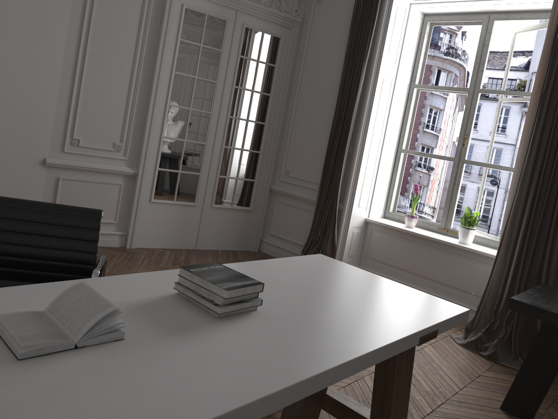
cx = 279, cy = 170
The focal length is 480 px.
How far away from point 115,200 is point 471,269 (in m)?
3.51

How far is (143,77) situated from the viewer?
15.7 feet

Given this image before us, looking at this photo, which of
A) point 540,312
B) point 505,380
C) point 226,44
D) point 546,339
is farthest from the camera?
point 226,44

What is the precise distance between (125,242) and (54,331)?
377cm

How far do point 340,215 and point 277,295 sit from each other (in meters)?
3.20

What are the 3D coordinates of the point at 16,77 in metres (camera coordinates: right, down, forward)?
(-2.24, -0.79, 4.11)

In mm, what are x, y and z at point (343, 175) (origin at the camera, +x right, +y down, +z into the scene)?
(668, 58, 5025)

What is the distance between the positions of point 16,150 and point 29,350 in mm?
3537

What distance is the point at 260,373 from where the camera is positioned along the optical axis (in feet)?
4.29

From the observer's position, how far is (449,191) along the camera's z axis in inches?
198

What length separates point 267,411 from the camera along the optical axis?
3.99ft

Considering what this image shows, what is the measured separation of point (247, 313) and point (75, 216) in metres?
0.93

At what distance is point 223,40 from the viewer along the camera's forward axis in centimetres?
510

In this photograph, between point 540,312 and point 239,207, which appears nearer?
point 540,312

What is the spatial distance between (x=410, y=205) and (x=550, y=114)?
4492 millimetres

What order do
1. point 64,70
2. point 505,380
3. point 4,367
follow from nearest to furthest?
point 4,367 → point 505,380 → point 64,70

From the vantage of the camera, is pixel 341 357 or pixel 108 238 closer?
pixel 341 357

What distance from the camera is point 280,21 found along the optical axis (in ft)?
17.8

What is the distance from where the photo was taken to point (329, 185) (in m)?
5.13

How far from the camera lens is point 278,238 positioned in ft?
18.6

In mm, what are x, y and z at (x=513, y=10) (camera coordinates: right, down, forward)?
(2304, -1570, 4741)

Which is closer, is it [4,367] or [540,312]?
[4,367]

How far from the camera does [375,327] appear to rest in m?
1.81
